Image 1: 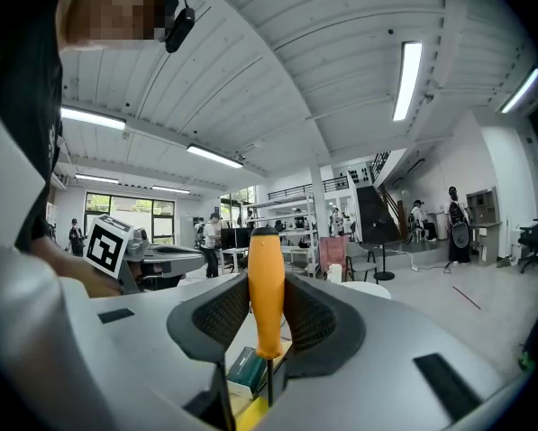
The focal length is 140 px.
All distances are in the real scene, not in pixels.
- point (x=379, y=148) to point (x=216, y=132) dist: 11.5 feet
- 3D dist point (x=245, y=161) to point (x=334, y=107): 7.7 feet
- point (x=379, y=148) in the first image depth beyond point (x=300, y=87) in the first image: 3.6 feet
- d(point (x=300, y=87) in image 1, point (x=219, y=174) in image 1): 11.1 feet
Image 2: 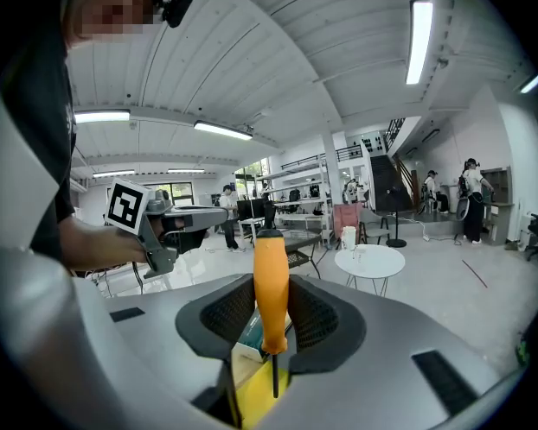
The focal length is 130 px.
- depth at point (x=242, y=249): 11.1 feet
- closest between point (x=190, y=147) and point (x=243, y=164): Point (x=190, y=147)
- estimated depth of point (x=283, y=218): 11.3 feet
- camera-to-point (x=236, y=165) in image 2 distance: 16.5 feet
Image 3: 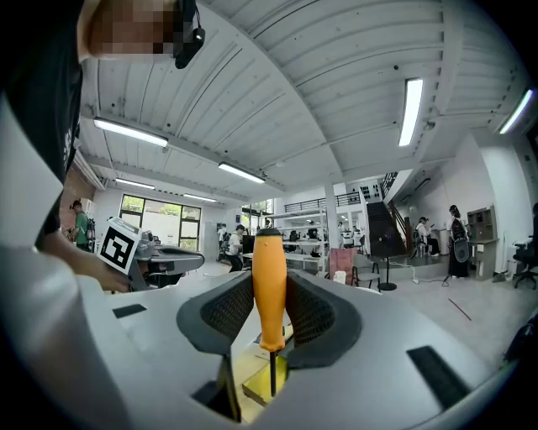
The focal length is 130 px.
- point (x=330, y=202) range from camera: 10.9 feet
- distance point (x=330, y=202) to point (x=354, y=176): 3.2 feet
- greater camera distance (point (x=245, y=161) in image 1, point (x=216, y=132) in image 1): Point (x=245, y=161) in image 1
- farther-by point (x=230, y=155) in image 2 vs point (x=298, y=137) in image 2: 3.6 feet
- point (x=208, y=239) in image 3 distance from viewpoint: 18.8 feet
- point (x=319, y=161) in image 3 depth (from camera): 9.1 feet
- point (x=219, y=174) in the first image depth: 13.3 feet
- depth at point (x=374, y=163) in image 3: 8.5 feet
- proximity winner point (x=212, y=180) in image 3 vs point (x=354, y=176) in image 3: Point (x=354, y=176) in image 3
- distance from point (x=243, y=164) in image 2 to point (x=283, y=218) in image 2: 9.6 feet
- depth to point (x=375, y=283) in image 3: 7.5 feet
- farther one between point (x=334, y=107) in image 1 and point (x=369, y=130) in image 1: Point (x=369, y=130) in image 1
